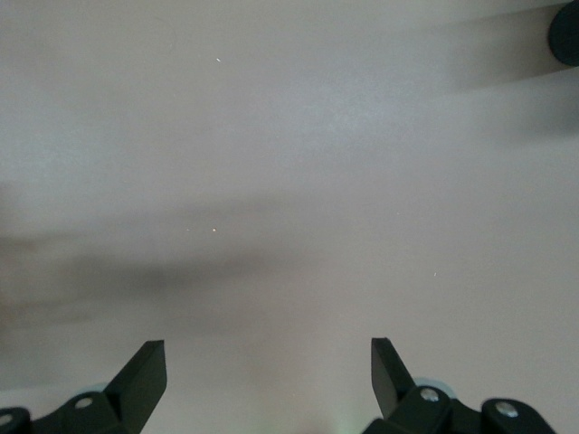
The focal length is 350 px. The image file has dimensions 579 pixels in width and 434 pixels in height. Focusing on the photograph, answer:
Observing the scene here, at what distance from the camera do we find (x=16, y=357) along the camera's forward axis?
2.142 ft

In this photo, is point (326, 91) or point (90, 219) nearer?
point (326, 91)

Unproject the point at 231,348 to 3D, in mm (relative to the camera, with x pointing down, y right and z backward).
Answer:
(239, -111, -642)

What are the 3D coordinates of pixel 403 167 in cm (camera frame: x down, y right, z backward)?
(-8.3, 18.5, -57.5)

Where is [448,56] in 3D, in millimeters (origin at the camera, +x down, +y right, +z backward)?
(-253, 244, -541)

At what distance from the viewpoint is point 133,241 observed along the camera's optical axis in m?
0.606

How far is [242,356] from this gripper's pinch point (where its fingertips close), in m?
0.525

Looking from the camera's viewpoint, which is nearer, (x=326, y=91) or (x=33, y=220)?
(x=326, y=91)

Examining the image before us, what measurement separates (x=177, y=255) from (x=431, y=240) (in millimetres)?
438

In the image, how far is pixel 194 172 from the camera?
58.2cm

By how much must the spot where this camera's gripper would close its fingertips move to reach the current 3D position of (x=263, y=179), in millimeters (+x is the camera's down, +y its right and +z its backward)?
(-124, -36, -419)

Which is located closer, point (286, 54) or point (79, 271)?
point (286, 54)

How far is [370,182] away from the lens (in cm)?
58.0

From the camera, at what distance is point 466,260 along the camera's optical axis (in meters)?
0.603

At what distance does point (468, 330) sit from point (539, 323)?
12.7 cm

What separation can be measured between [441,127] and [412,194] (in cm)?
11.7

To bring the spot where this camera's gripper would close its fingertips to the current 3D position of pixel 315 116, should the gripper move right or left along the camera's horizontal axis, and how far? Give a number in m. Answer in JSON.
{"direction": "right", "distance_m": 0.049}

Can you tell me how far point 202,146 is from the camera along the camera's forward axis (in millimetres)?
574

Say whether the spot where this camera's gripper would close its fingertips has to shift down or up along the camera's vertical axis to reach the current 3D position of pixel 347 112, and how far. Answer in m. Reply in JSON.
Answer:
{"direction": "up", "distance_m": 0.230}

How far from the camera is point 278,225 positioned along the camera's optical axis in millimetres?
597

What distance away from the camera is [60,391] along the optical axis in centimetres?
66.6

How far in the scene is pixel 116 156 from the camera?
579 mm

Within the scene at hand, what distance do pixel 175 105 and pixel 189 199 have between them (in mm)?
154

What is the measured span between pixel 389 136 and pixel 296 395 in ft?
1.637

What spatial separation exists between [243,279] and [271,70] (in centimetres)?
35.1
